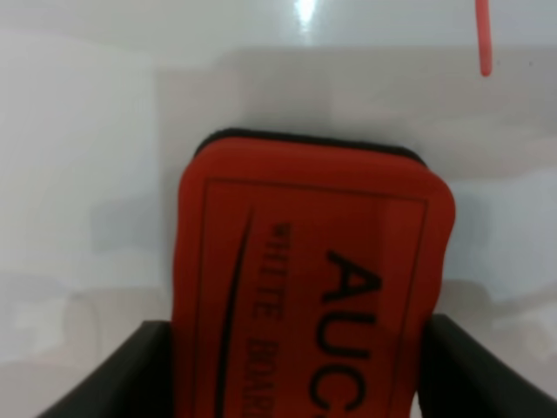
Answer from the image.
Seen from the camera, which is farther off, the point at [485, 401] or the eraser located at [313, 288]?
The eraser located at [313, 288].
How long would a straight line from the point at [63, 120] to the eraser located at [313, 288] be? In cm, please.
7.0cm.
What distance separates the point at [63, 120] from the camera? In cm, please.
12.4cm.
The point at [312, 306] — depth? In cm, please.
10.9cm.
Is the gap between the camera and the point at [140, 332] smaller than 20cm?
Yes.
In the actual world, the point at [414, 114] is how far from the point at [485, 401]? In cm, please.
6.6cm.
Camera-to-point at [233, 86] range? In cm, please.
12.1cm.
